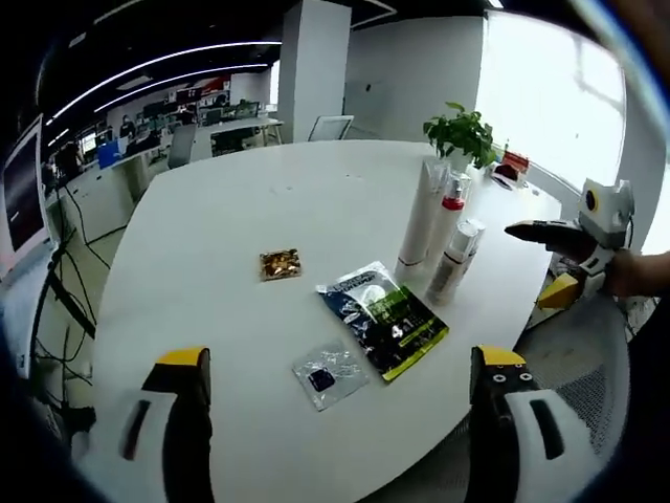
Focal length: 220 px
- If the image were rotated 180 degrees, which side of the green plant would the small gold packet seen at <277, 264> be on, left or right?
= right
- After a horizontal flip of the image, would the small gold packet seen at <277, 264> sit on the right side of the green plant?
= yes
